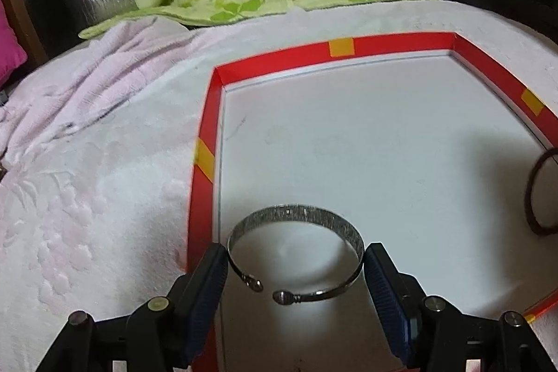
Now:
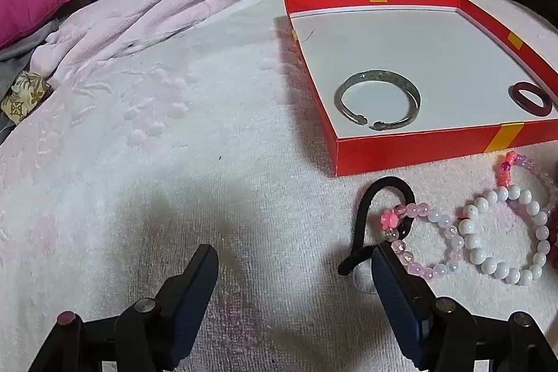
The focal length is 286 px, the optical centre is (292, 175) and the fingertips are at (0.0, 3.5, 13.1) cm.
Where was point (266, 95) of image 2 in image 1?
[166, 247]
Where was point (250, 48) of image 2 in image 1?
[159, 159]
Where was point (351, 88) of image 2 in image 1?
[256, 231]
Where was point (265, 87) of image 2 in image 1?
[166, 232]
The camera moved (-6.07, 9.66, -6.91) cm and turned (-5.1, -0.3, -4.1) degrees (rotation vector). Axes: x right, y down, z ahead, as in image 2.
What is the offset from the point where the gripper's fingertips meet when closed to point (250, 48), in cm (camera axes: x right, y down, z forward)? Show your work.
Match in image 1: (159, 159)
Lens distortion: small
Corrected for the turn = (159, 159) rotated by (5.1, 0.3, 4.1) degrees = (162, 124)
Shift in x = 162 − 250 = -88 px
Pixels from centre = 162 − 292 = -130 px
Depth = (focal length × move right − pixels from centre × move ahead) / shift = (286 × (-6.07) − (-130) × (-6.91)) / (-88) = (-1736.02 − 898.3) / (-88) = -2634.32 / (-88) = 29.9 cm
Right of the camera ≈ -4.8 cm
Down from the camera ≈ -14.5 cm
Offset = (right, down, depth) − fingertips = (-4.8, -14.5, 29.9) − (0.0, 3.5, 13.1) = (-4.8, -18.0, 16.8) cm
Would the fingertips close on that exact spot? no
